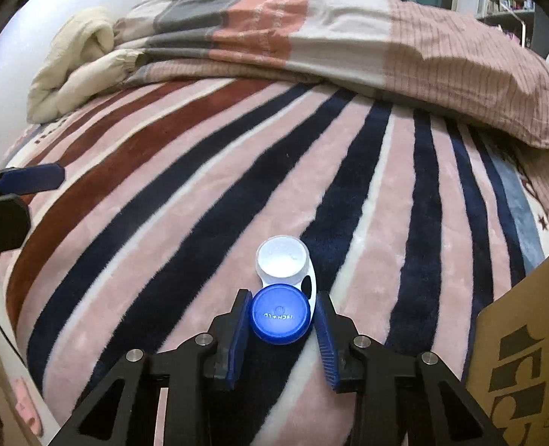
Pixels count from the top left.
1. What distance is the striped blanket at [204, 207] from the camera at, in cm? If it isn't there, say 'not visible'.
Approximately 16.5 centimetres.
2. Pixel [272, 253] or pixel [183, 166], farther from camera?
Pixel [183, 166].
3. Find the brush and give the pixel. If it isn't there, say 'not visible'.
not visible
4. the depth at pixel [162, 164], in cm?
Approximately 19.9 centimetres.
